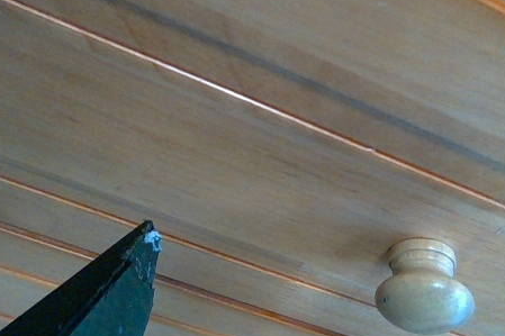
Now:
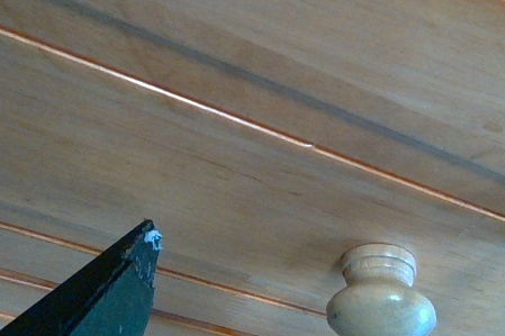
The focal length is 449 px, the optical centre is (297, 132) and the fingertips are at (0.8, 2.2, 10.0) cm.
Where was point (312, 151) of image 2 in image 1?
[372, 154]
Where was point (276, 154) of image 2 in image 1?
[340, 156]
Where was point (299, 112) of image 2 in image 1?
[364, 121]
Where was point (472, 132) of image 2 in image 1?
out of view
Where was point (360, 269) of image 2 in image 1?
[406, 260]
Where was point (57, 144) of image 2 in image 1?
[154, 142]
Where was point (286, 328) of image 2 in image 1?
[329, 315]
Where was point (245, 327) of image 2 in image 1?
[292, 312]
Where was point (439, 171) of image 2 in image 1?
[482, 175]
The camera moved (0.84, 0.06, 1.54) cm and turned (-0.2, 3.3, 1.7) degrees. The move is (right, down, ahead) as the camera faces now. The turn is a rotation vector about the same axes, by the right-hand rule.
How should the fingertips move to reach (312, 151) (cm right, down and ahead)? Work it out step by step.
In image 1: (372, 154)
Lens distortion: small
Without the rotation = (372, 154) rotated by (0.2, -3.3, -1.7) degrees = (346, 150)
Parallax in x = 346 - 312 = 34 px
Pixels from centre = 346 - 297 = 49 px
Depth = (focal length * move right - pixels from centre * move ahead) / parallax = (449 * 0.84 - 49 * 1.54) / 34 = (377.16 - 75.46) / 34 = 301.7 / 34 = 8.9 cm
Right of the camera = (x - centre x) * depth / focal length = (312 - 297) * 8.9 / 449 = 0.3 cm
Down from the camera = (y - centre y) * depth / focal length = (151 - 132) * 8.9 / 449 = 0.4 cm
From the fingertips = (right, down, depth) - fingertips = (0.3, 0.4, 8.9) - (0.8, 2.2, 10.0) = (-0.5, -1.8, -1.1) cm
Would closing now pinch that exact spot? no
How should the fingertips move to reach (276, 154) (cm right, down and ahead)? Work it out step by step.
In image 1: (340, 156)
Lens distortion: small
Without the rotation = (340, 156) rotated by (0.2, -3.3, -1.7) degrees = (315, 153)
Parallax in x = 315 - 276 = 39 px
Pixels from centre = 315 - 297 = 18 px
Depth = (focal length * move right - pixels from centre * move ahead) / parallax = (449 * 0.84 - 18 * 1.54) / 39 = (377.16 - 27.72) / 39 = 349.44 / 39 = 9.0 cm
Right of the camera = (x - centre x) * depth / focal length = (276 - 297) * 9.0 / 449 = -0.4 cm
Down from the camera = (y - centre y) * depth / focal length = (154 - 132) * 9.0 / 449 = 0.4 cm
From the fingertips = (right, down, depth) - fingertips = (-0.4, 0.4, 9.0) - (0.8, 2.2, 10.0) = (-1.2, -1.8, -1.0) cm
Would closing now pinch that exact spot? no
